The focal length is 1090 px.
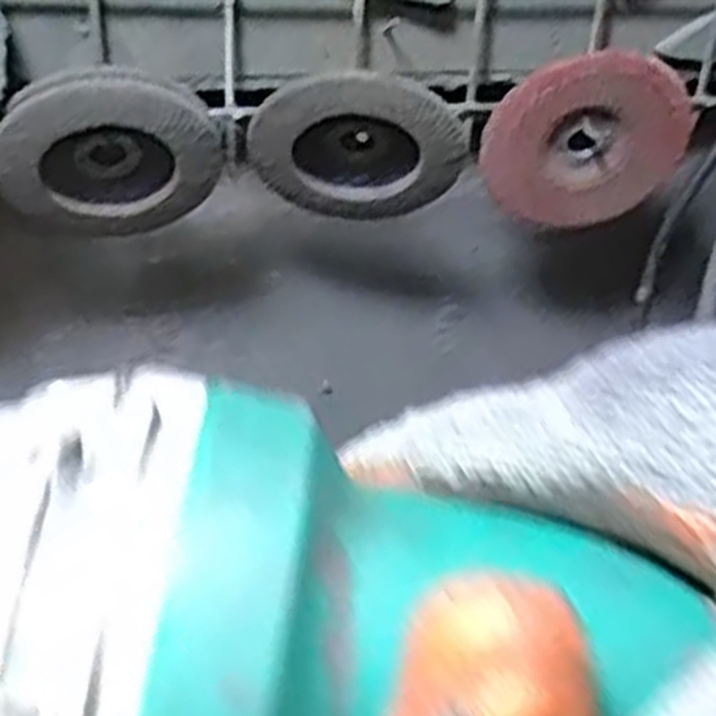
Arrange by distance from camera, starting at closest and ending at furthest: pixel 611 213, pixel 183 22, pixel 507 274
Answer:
1. pixel 183 22
2. pixel 611 213
3. pixel 507 274

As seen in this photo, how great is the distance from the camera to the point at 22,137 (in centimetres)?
43.9

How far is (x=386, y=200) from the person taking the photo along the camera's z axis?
497 mm

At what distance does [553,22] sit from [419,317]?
0.178 meters

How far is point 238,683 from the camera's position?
14.3cm

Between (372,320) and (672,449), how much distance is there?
17.40 inches

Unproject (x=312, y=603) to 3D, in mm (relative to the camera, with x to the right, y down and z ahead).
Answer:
(-6, 34, 151)

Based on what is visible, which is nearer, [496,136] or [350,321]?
[496,136]

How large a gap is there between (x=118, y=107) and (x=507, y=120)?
0.544 feet

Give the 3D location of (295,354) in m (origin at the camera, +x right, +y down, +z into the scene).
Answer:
(-0.034, -0.002, 0.600)

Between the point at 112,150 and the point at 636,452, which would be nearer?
the point at 636,452

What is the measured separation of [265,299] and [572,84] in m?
0.198

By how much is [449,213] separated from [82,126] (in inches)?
7.77

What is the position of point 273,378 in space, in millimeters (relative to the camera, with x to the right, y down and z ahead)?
(-46, 11, 598)

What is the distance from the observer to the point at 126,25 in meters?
0.450

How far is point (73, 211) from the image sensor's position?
477 millimetres

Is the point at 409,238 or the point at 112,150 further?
the point at 409,238

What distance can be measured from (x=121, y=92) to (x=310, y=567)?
320 millimetres

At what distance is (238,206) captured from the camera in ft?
1.805

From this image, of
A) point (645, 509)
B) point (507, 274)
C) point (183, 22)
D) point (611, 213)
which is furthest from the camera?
point (507, 274)

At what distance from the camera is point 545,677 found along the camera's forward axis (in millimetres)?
135

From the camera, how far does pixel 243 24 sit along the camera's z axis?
461 millimetres

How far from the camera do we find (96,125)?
0.439 m
